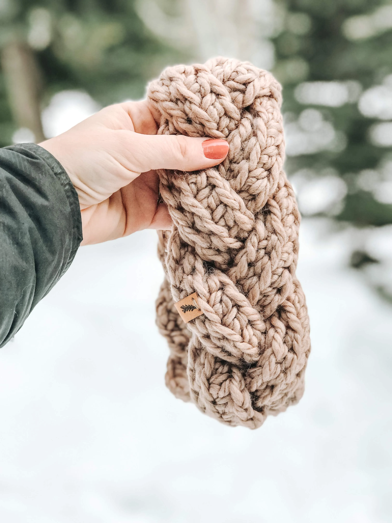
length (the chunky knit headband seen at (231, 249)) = 22.0 cm.
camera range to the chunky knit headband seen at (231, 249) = 35.7 cm.
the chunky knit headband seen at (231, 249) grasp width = 8.2 cm.
